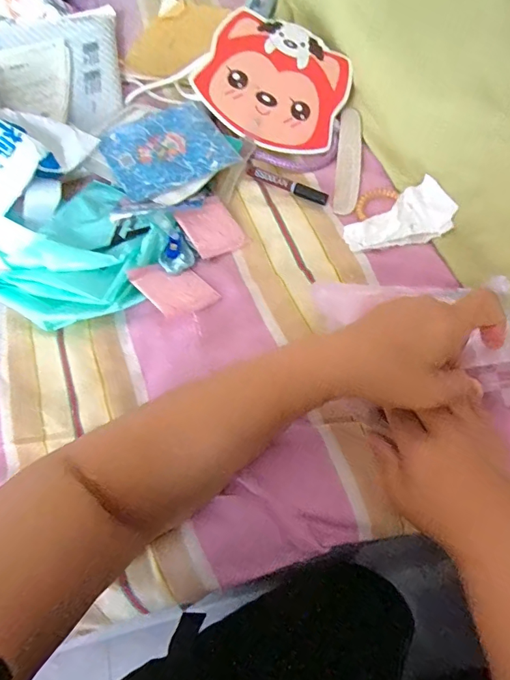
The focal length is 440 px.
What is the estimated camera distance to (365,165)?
1.638 feet

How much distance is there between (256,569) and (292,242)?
0.991 feet

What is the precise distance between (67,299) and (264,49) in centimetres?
36.7

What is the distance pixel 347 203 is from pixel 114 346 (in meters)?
0.28

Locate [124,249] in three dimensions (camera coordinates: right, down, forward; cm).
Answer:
(-12.2, -8.5, 43.5)

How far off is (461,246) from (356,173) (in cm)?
15.0

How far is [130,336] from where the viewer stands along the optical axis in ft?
1.32

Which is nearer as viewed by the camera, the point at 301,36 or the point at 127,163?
the point at 127,163

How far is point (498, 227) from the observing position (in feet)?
1.30

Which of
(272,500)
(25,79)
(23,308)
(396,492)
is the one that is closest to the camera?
(396,492)

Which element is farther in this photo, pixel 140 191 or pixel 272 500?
pixel 140 191

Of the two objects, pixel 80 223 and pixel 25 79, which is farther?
pixel 25 79

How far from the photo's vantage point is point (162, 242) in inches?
17.16

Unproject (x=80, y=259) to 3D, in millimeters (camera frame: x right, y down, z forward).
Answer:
(-159, -73, 423)

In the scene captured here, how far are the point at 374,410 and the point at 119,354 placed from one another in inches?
8.90

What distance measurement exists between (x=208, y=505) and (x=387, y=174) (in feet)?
1.28

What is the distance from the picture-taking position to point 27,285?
42.5 cm

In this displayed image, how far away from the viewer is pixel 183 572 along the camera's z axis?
31.3 centimetres

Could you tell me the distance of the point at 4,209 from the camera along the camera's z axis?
1.401 feet

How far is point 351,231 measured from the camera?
0.44 m

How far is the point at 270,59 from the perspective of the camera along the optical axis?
0.53 metres

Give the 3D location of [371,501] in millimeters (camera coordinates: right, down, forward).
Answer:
(89, 124, 324)

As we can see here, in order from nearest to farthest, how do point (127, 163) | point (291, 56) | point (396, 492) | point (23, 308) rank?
1. point (396, 492)
2. point (23, 308)
3. point (127, 163)
4. point (291, 56)
